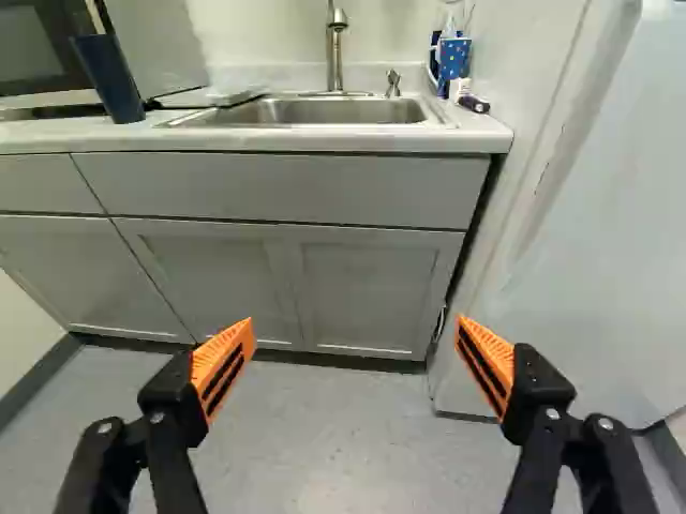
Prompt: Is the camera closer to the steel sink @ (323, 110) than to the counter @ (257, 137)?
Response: No.

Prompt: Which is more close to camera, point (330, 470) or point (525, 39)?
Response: Point (525, 39).

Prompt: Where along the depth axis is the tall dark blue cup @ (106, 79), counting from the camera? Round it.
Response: 51 cm.

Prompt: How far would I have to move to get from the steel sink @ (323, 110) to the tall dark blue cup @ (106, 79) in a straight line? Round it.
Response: 55 cm.

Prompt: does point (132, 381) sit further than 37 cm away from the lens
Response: Yes.

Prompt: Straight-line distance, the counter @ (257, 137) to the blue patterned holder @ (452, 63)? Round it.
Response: 62 cm.

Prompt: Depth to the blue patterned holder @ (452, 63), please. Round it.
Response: 72 cm.

